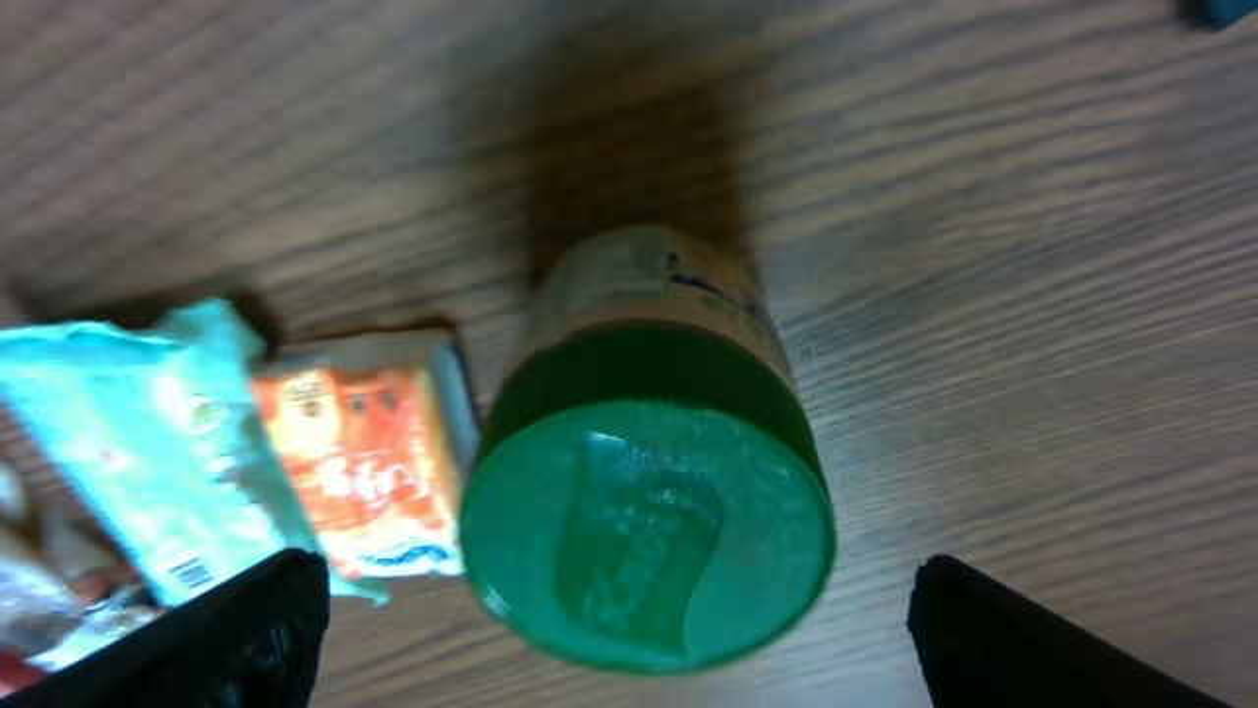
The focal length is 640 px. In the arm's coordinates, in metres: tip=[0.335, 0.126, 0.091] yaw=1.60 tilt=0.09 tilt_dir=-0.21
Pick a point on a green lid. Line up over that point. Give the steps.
Green lid: at (649, 518)
Where the gripper would land: (624, 515)
Error right in the image ≈ 0.004 m
Error up in the image ≈ -0.001 m
Image right, in the arm's axes = (cos(yaw), sin(yaw)) = (cos(1.60), sin(1.60)) = (-0.029, 1.000)
Image up, in the arm's axes = (-sin(yaw), cos(yaw)) = (-1.000, -0.029)
Move = error right * image right + error up * image up = 0.004 * (-0.029, 1.000) + (-0.001) * (-1.000, -0.029) = (0.001, 0.004) m
Goal = tip + move = (0.335, 0.126) + (0.001, 0.004) = (0.336, 0.130) m
Length of the move = sqrt(0.001^2 + 0.004^2) = 0.004 m
Lined up already (within 0.02 m)? 0.004 < 0.02, so yes
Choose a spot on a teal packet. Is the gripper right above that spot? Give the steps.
Teal packet: at (132, 406)
Where the gripper would land: (624, 515)
Error right in the image ≈ -0.130 m
Error up in the image ≈ -0.016 m, after correcting for the viewing angle (in raw pixels, the point is above the landing spot)
Image right, in the arm's axes = (cos(yaw), sin(yaw)) = (cos(1.60), sin(1.60)) = (-0.029, 1.000)
Image up, in the arm's axes = (-sin(yaw), cos(yaw)) = (-1.000, -0.029)
Move = error right * image right + error up * image up = -0.130 * (-0.029, 1.000) + (-0.016) * (-1.000, -0.029) = (0.020, -0.130) m
Goal = tip + move = (0.335, 0.126) + (0.020, -0.130) = (0.355, -0.004) m
Length of the move = sqrt(0.020^2 + (-0.130)^2) = 0.132 m
Lined up (within 0.02 m)? 0.132 >= 0.02, so no
